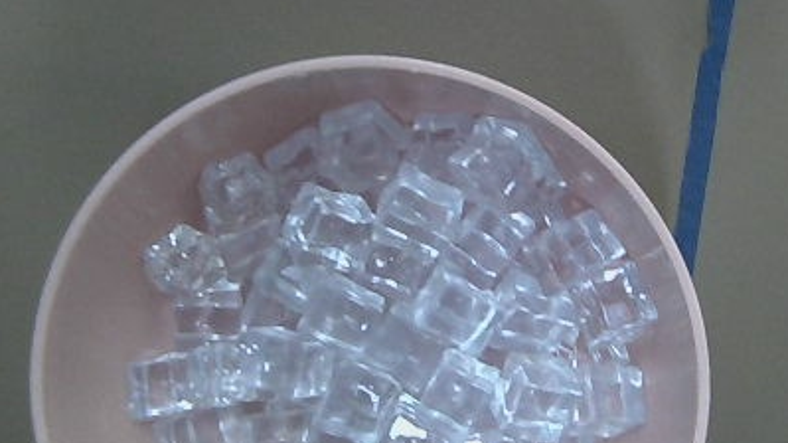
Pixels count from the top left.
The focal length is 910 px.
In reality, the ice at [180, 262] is 1 inch wide.
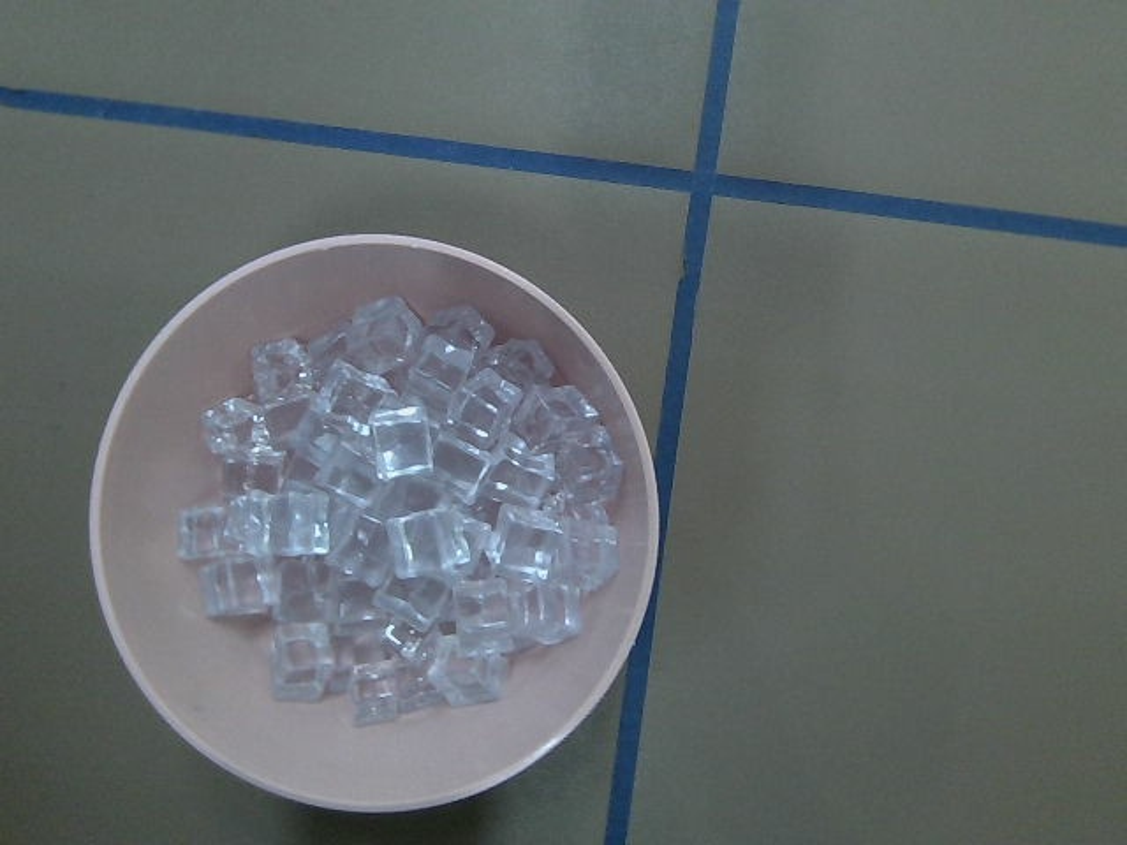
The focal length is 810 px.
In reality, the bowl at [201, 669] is 8 inches wide.
